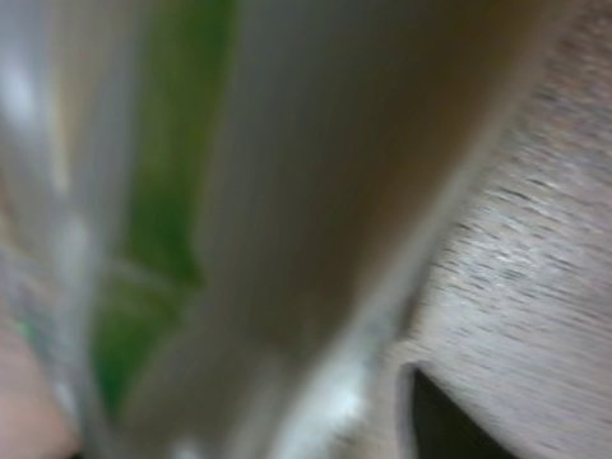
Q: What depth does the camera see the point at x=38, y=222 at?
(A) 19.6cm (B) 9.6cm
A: (B)
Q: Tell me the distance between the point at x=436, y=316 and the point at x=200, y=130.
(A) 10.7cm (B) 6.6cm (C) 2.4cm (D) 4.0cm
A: (B)
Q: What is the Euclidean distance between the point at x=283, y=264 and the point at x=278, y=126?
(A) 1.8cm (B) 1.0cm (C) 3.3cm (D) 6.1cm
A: (C)
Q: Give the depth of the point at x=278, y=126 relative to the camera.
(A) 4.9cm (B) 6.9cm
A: (B)
